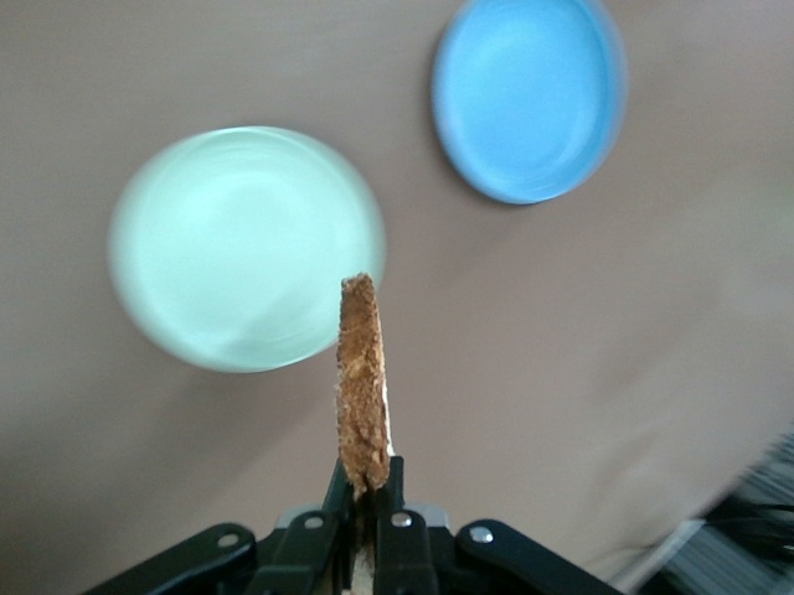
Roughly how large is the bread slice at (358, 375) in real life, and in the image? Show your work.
Actual span ≈ 7.2 cm
Endpoints: (349, 279), (369, 490)
Apparent span = sqrt((369 - 349)^2 + (490 - 279)^2) = 212 px
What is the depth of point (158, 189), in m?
0.364
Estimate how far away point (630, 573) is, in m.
0.728
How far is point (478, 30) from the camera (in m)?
0.426
